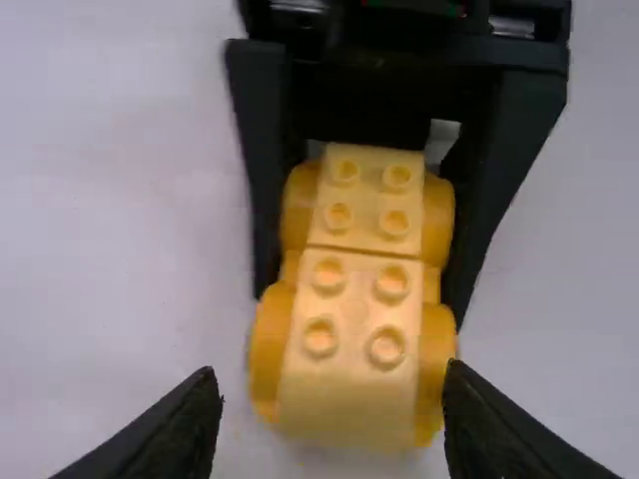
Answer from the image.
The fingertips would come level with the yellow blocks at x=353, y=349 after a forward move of 0.4 inches.
